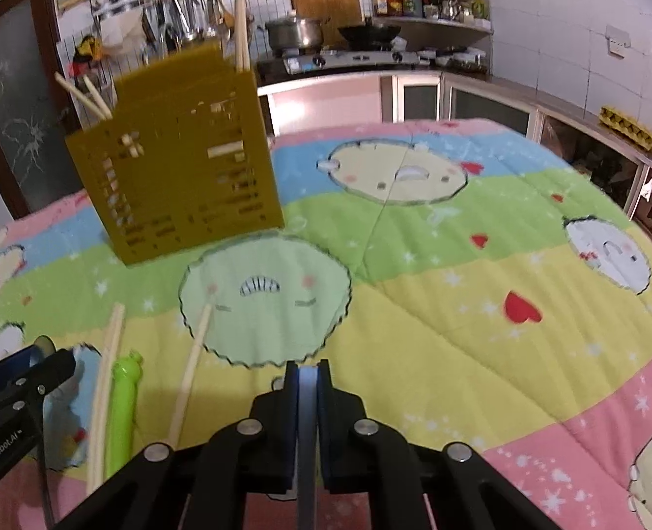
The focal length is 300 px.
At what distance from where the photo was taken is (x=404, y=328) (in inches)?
6.33

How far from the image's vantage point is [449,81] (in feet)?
3.989

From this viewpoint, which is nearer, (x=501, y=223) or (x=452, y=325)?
(x=452, y=325)

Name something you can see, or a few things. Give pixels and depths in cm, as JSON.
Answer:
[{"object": "thin flat metal handle", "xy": [305, 482], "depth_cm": 9.0}, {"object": "quilted worktop", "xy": [475, 310], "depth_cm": 16.2}]

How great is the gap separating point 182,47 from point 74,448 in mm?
1524

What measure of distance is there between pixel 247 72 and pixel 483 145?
307 millimetres

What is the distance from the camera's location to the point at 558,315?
0.147 m

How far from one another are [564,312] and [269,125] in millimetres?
1123

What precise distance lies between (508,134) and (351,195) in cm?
29.7

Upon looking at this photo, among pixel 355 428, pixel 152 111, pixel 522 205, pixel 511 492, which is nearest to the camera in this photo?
pixel 511 492

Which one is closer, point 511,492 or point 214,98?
point 511,492

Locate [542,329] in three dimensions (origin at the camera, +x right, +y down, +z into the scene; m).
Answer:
(0.130, 0.035, 0.143)

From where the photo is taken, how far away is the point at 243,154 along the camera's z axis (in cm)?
20.3

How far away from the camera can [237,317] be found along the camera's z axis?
17.6 centimetres

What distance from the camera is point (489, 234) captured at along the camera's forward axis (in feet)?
0.679

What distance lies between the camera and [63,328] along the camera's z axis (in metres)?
0.177

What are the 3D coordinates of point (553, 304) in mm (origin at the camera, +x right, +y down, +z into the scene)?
(148, 22, 153)

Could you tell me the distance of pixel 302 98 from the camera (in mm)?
1087
